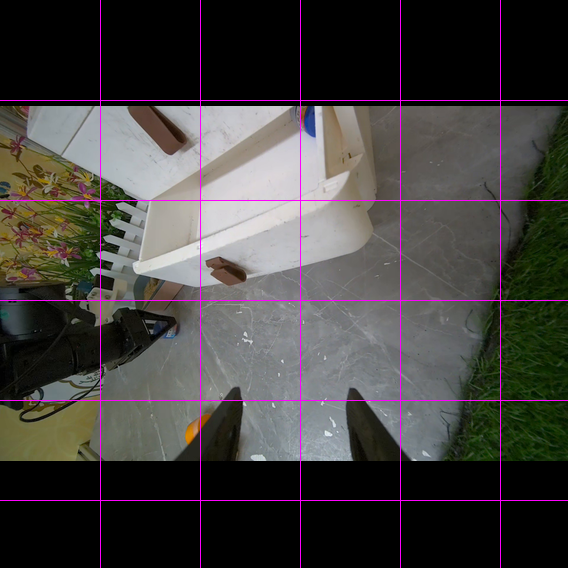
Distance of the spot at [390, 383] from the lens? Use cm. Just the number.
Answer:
21.1
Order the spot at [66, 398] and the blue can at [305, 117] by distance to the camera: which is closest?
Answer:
blue can at [305, 117]
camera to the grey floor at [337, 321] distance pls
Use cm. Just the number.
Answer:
25.2
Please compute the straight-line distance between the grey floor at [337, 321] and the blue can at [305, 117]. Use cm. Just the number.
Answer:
21.5
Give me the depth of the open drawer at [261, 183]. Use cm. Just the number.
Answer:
25.6
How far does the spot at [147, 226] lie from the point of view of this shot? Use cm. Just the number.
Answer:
26.1
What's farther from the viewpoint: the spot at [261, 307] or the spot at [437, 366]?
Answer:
spot at [261, 307]
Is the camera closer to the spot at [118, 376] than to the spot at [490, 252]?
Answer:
no
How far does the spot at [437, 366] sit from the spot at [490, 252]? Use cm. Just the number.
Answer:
11.7
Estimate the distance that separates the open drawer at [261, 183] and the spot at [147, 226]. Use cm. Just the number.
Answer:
15.9
